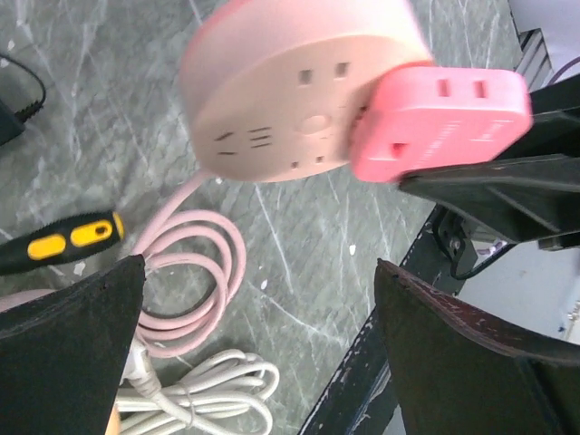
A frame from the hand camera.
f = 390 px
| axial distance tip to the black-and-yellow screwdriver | 1.9 inches |
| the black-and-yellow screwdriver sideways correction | Left 4.1 inches |
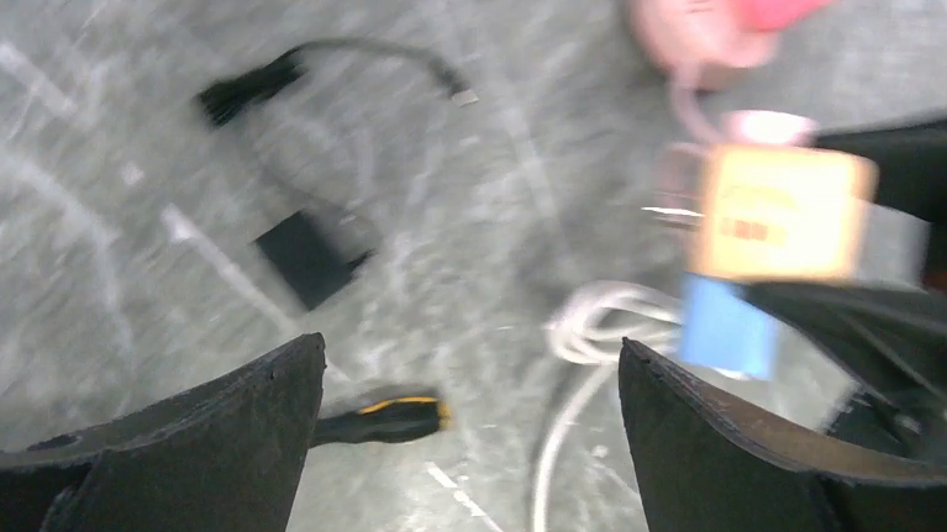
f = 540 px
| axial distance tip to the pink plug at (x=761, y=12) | 10.9 inches |
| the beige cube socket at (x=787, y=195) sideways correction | Right 4.8 inches |
